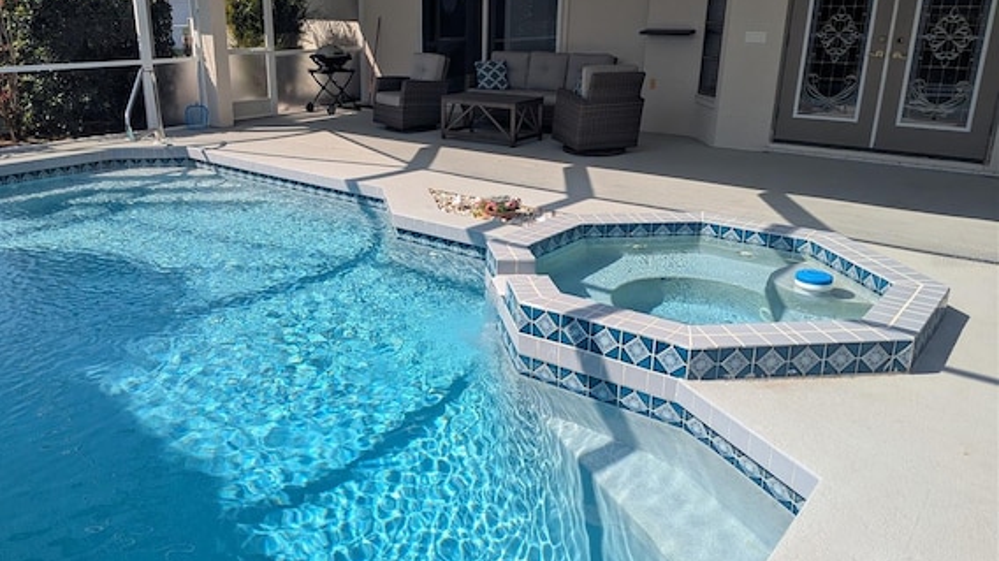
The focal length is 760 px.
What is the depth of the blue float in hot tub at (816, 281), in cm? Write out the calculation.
Edge pixels: (794, 276), (834, 283)
True span: about 27.4 cm
Apparent span = sqrt((834 - 794)^2 + (283 - 276)^2) = 41 px
Distance = focal length * true span / apparent span = 760 * 27.4 / 41 = 507.9 cm
